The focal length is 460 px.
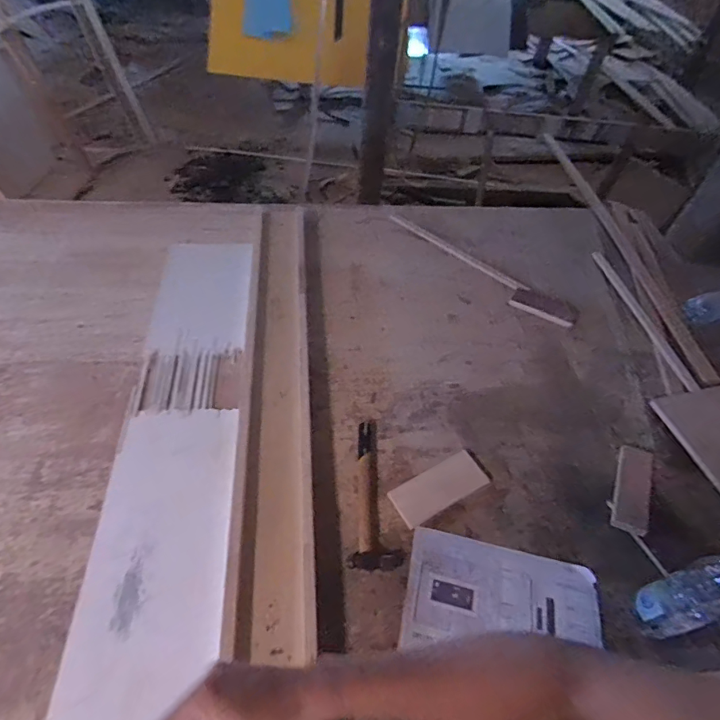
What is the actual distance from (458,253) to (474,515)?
0.736 metres

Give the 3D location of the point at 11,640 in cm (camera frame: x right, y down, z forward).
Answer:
(-50.4, 40.6, 63.8)

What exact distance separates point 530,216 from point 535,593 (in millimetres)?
998

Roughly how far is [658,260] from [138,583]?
145.5 cm

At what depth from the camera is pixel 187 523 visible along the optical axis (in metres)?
0.753

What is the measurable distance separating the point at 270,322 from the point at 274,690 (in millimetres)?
772

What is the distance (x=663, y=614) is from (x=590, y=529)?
17.5 cm

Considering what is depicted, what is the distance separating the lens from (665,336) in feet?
3.651

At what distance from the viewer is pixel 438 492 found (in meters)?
0.823

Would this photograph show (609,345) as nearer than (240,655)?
No

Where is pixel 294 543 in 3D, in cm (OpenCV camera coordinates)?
(-10.4, 29.0, 71.2)

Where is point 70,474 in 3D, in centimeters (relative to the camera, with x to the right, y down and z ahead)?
(-51.4, 20.4, 79.4)

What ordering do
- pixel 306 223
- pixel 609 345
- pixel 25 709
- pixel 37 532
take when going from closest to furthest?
pixel 25 709
pixel 37 532
pixel 609 345
pixel 306 223

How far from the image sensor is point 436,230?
1.412 metres

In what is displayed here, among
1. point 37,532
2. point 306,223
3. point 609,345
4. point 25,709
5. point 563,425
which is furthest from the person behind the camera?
point 306,223

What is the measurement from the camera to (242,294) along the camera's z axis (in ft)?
3.472

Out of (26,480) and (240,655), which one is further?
(26,480)

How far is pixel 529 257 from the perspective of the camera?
51.48 inches

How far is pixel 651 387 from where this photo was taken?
3.350ft

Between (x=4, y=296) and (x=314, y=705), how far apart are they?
1.140 meters

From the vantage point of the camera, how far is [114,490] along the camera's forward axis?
78.4 cm

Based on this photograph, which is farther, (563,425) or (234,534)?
(563,425)

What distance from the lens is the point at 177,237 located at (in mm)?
1234
